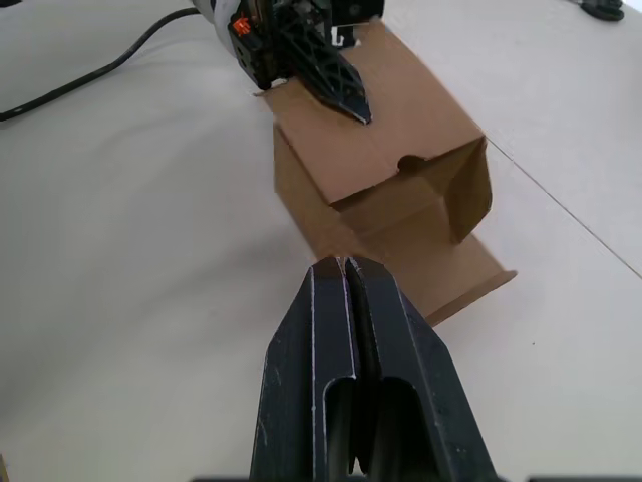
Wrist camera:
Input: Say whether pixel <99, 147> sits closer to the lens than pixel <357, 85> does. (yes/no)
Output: No.
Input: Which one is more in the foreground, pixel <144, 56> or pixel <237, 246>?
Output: Pixel <237, 246>.
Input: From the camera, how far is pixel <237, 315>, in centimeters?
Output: About 22.1 cm.
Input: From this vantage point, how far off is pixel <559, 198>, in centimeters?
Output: About 29.3 cm.
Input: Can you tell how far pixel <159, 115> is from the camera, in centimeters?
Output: About 29.3 cm.
